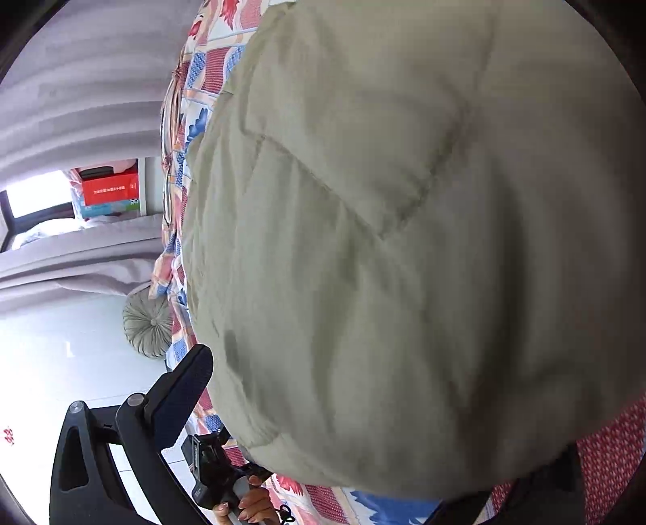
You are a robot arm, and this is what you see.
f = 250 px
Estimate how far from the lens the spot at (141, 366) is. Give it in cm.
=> 93.0 centimeters
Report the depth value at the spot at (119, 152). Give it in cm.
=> 61.1 centimeters
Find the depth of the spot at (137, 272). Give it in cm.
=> 97.7 centimeters
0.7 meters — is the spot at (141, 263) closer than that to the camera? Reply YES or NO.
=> NO
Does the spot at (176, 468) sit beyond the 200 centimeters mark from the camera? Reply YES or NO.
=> NO
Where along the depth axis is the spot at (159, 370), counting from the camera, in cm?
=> 97.1 centimeters
